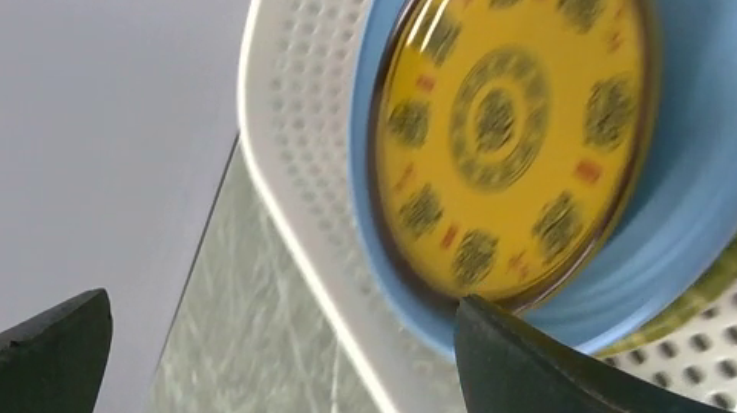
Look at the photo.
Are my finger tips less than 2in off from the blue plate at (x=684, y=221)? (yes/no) No.
